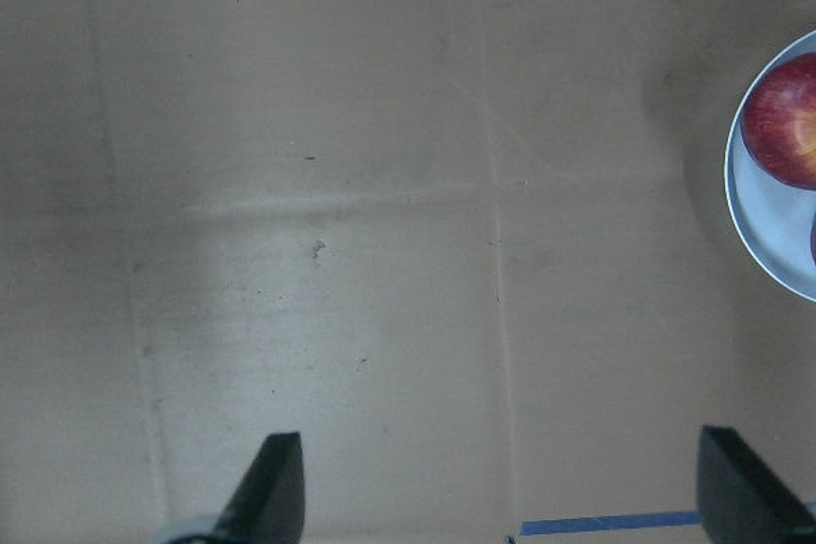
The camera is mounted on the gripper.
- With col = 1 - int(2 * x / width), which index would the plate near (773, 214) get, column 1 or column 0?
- Column 0.
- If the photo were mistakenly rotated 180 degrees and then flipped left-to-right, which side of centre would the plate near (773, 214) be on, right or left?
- Right.
